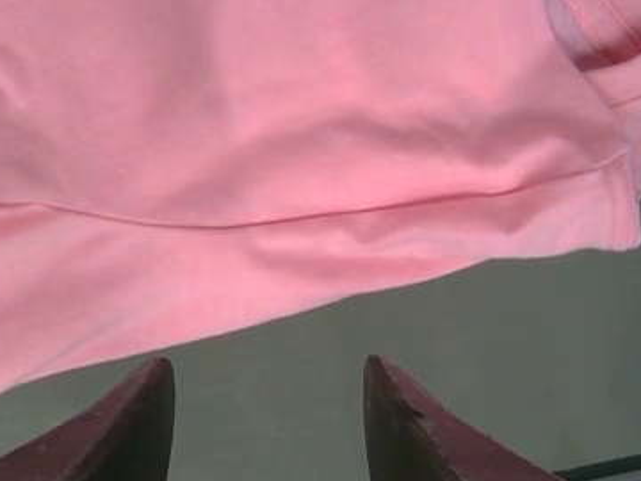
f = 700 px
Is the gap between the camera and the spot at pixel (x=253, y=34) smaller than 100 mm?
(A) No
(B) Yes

A

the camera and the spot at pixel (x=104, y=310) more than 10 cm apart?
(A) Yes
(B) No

A

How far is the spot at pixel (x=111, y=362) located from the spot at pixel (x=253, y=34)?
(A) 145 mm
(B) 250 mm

A

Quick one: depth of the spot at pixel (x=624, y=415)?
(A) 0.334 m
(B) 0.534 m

A

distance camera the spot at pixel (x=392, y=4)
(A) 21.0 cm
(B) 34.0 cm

A

